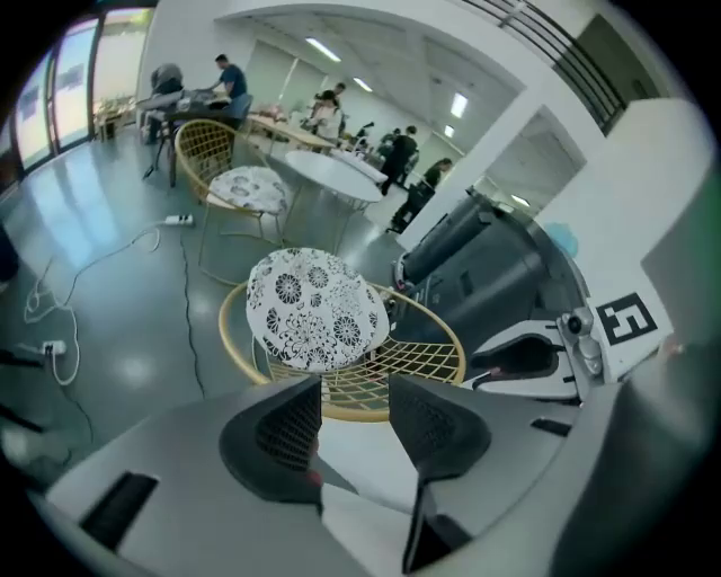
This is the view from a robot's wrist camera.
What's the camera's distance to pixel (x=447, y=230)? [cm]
118.5 centimetres.
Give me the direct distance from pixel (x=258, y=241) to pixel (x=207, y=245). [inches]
14.0 inches.
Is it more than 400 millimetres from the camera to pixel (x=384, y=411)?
No.
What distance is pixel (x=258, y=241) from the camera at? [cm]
111.9 centimetres.
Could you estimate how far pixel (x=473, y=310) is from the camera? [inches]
21.3 inches.
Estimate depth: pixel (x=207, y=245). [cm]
89.2 centimetres.
